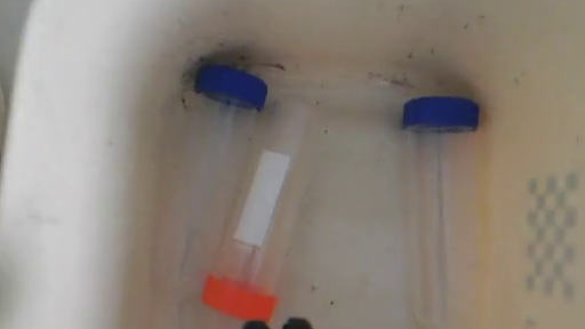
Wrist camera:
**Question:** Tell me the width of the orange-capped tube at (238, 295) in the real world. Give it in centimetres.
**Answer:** 3.0 centimetres.

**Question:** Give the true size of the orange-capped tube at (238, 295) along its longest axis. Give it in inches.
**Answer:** 4.3 inches.

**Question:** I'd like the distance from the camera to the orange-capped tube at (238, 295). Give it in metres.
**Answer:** 0.260 metres.

